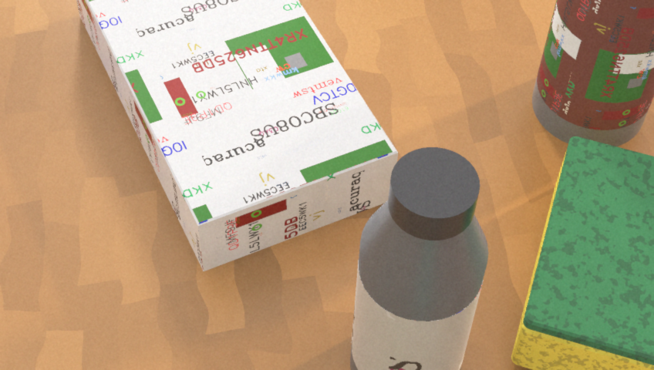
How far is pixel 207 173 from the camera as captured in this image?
489 mm

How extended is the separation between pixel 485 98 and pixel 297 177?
0.131 meters

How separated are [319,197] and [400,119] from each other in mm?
82

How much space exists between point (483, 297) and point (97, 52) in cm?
23.8

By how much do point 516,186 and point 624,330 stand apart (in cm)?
11.0

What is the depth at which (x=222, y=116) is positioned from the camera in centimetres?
50.9

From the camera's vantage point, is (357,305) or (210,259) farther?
(210,259)

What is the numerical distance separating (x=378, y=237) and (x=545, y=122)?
0.194m

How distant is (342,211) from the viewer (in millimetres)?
516

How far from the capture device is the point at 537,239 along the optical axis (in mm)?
517

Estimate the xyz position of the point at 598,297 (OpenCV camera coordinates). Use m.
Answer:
(0.111, 0.046, 0.455)

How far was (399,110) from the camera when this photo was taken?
1.847 ft

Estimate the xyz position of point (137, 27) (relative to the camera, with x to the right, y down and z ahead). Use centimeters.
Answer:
(-9.2, -7.7, 54.1)

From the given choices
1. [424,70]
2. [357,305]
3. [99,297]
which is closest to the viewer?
[357,305]

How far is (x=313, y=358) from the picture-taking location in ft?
1.566

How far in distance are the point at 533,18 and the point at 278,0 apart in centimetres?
14.5

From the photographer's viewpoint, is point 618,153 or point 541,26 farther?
point 541,26

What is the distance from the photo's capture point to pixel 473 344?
1.586ft

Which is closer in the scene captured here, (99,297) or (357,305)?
(357,305)

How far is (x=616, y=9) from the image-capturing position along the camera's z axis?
47.8 cm

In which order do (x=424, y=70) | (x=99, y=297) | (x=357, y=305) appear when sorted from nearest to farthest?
(x=357, y=305) → (x=99, y=297) → (x=424, y=70)

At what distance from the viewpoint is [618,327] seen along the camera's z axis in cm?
44.7

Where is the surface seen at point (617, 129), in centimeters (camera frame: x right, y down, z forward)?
(14.1, -2.7, 53.9)
